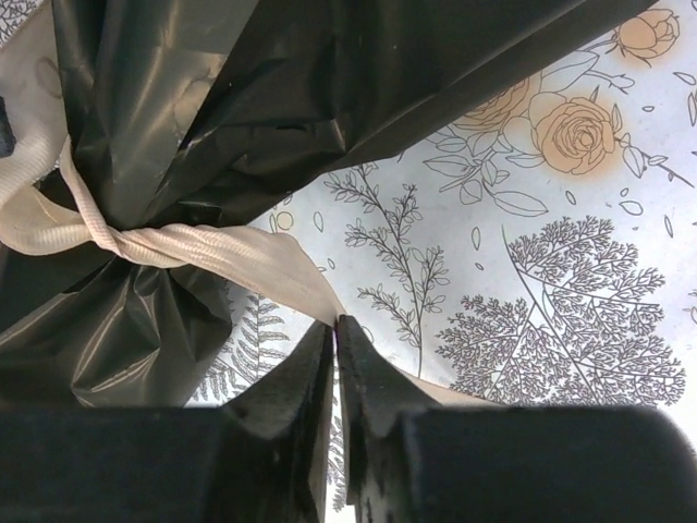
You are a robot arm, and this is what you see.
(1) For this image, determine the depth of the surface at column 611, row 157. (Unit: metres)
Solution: The estimated depth of the surface at column 611, row 157 from the camera is 0.173 metres.
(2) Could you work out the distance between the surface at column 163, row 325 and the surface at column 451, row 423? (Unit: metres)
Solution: The direct distance between the surface at column 163, row 325 and the surface at column 451, row 423 works out to 0.136 metres.
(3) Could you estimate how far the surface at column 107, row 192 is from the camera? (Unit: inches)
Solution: The surface at column 107, row 192 sits 4.5 inches from the camera.
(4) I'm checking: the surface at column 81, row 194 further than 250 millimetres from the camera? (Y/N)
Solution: N
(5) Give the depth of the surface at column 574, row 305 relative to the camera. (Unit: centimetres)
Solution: Measured from the camera, the surface at column 574, row 305 is 18.5 centimetres away.
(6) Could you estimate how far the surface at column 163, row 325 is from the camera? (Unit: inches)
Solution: In camera coordinates, the surface at column 163, row 325 has a depth of 6.0 inches.
